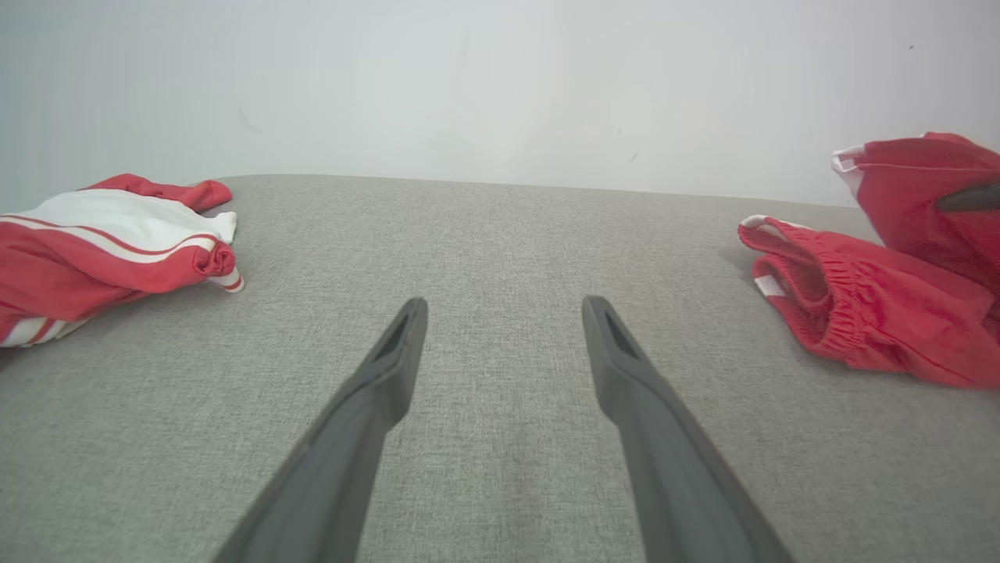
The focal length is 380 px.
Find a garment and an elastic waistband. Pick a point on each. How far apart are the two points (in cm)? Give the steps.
Garment: at (876, 313), depth ~ 21.2 cm
Elastic waistband: at (813, 293), depth ~ 23.9 cm
Offset in the image plane ~ 2.0 cm
Depth offset = 23.9 - 21.2 = 2.7 cm
Total distance = sqrt(offset in the image plane**2 + depth offset**2) = sqrt(2.0**2 + 2.7**2) = 3.4 cm
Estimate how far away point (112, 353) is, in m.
0.204
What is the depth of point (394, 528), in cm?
15.3
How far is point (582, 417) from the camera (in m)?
0.195
